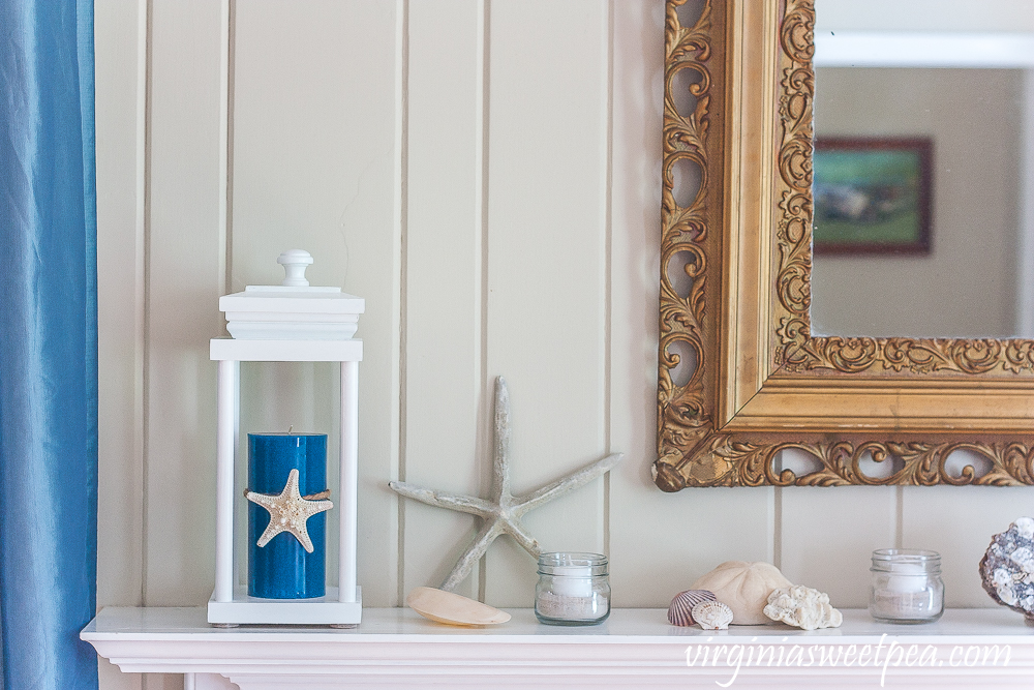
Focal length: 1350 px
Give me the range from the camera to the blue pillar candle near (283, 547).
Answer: 4.2 ft.
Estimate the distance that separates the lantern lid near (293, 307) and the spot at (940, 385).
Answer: 2.2 ft.
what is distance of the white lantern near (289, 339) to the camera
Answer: 4.2 ft.
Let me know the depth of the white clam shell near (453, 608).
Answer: 4.2 ft.
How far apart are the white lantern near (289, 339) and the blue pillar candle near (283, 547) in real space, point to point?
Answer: 0.6 ft.
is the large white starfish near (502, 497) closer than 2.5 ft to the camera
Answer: No.
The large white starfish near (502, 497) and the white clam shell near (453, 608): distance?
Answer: 0.4 ft.
